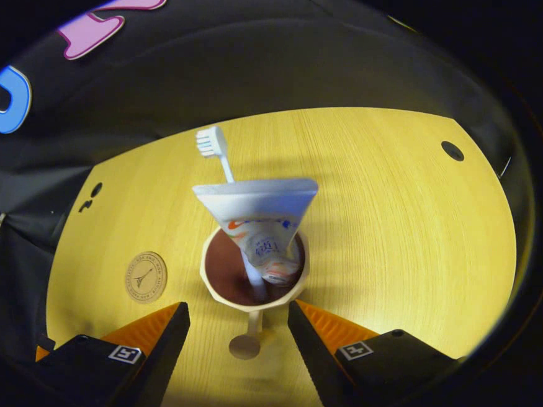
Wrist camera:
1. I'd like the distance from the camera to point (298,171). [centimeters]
approximately 28.9 centimeters
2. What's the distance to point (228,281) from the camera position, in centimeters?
approximately 14.6 centimeters
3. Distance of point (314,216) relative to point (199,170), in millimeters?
approximately 222 millimeters
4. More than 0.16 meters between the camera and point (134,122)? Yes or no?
yes
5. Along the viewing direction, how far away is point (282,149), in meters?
approximately 0.321 meters
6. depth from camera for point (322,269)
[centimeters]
approximately 20.8 centimeters
